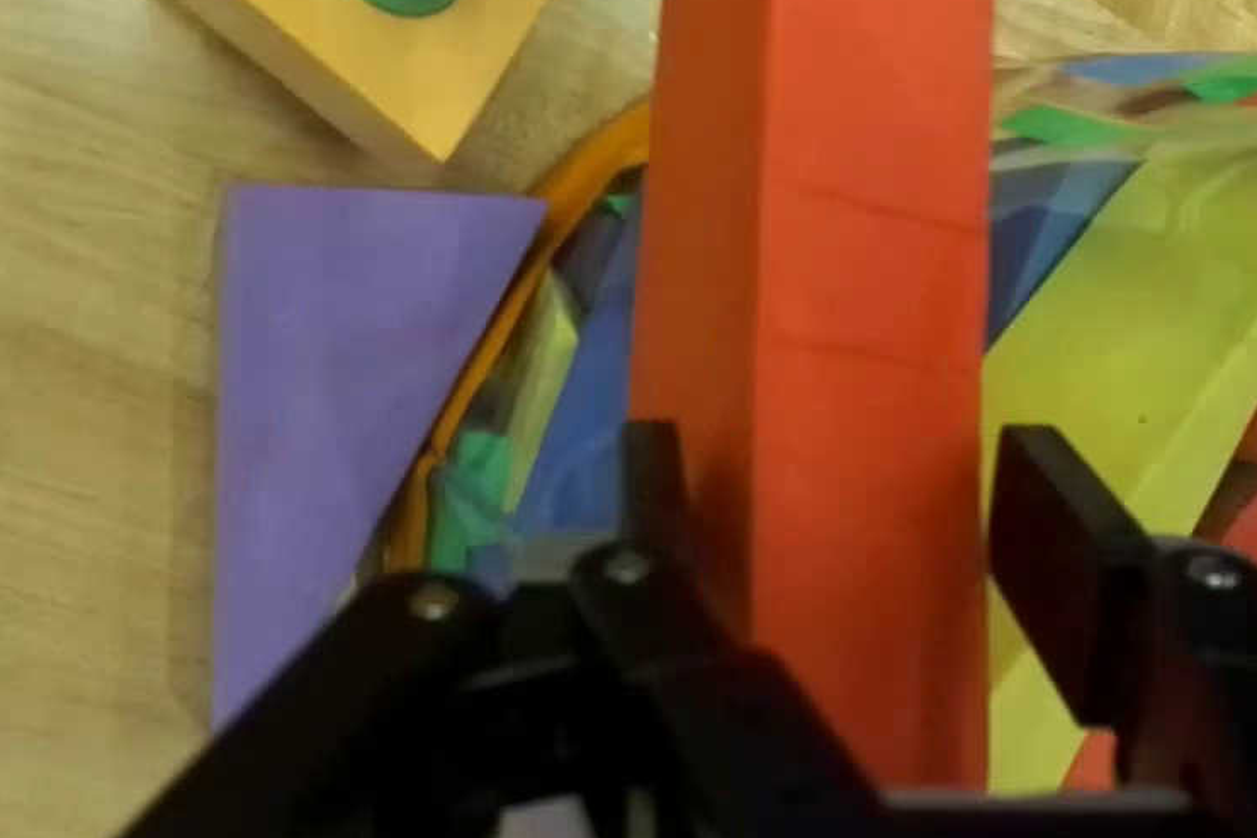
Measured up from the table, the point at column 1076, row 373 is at 0.16m.
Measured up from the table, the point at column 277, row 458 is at 0.04m.
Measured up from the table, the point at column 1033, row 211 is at 0.13m.
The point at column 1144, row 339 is 0.16m above the table.
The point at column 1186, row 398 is 0.17m above the table.
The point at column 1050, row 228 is 0.14m above the table.
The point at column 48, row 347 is 0.00m above the table.
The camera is 0.33m above the table.
